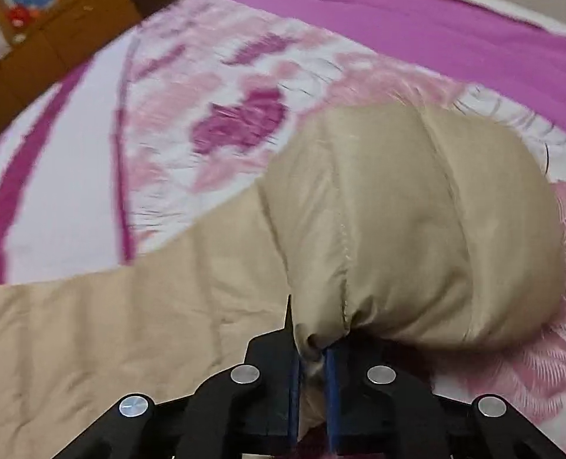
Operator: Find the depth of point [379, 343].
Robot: 92 millimeters
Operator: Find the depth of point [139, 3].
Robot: 1669 millimeters
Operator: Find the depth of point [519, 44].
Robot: 214 millimeters
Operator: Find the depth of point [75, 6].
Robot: 1483 millimeters
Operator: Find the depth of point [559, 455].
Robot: 44 millimeters
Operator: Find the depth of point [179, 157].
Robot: 301 millimeters
